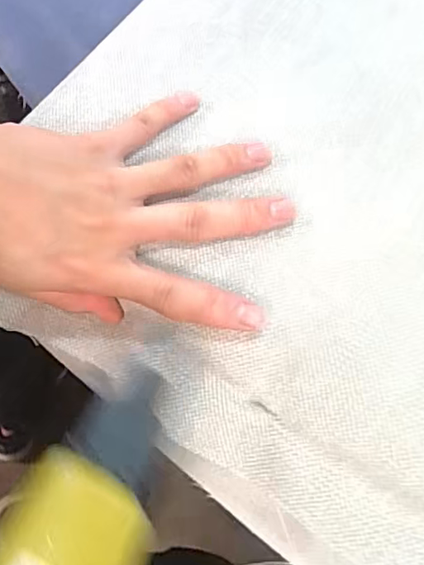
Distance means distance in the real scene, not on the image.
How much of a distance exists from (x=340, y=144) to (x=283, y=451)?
6.75 inches

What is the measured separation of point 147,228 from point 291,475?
14.1 cm

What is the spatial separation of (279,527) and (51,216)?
0.678 ft

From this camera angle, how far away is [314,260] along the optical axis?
28.6 centimetres

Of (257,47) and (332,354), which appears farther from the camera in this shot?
(257,47)

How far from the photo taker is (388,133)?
0.319 meters

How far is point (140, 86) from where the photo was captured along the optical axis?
1.039 ft

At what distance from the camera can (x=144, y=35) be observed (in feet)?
1.102

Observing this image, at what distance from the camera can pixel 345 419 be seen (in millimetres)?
269

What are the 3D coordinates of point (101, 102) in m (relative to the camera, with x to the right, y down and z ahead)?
(-0.069, -0.112, 0.308)

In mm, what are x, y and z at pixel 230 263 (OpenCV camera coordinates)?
(8, -12, 282)

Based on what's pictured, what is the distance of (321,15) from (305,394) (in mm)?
257

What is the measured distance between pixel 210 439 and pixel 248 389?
35 mm

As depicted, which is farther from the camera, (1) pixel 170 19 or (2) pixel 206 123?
(1) pixel 170 19

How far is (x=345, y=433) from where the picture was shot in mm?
269

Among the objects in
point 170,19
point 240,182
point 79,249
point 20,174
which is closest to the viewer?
point 20,174

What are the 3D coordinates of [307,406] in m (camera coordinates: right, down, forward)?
(0.044, 0.057, 0.276)

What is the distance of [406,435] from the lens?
26.3 centimetres

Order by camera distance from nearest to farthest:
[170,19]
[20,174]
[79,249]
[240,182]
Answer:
1. [20,174]
2. [79,249]
3. [240,182]
4. [170,19]

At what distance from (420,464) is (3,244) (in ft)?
0.693

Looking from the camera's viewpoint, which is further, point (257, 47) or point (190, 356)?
point (257, 47)

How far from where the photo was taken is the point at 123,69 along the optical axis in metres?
0.320

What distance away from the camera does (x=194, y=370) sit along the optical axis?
0.938 ft
